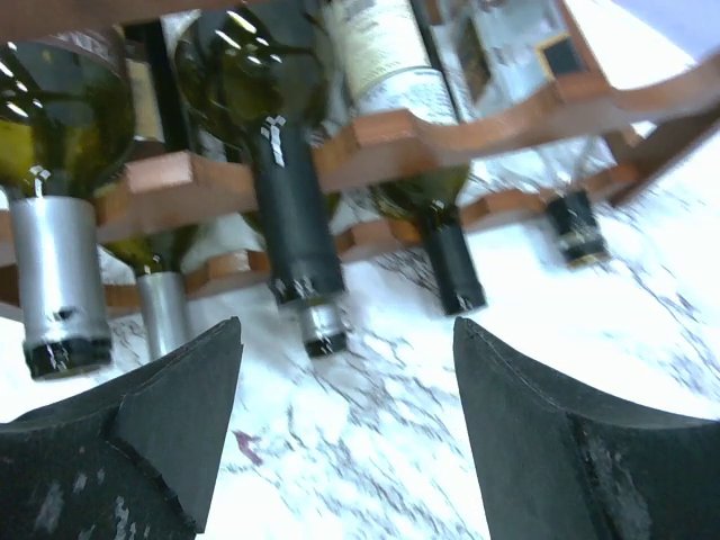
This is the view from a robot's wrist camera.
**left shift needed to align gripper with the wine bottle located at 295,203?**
Yes.

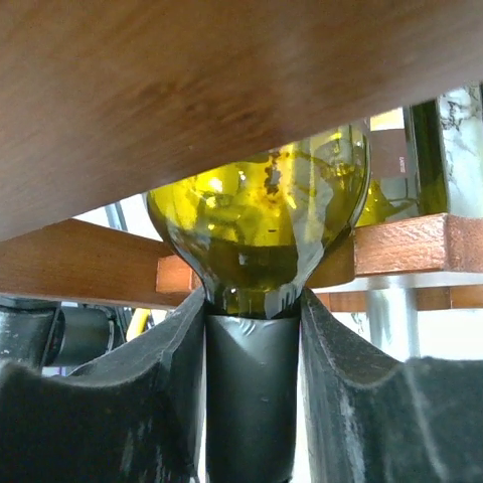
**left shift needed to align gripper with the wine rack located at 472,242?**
No.

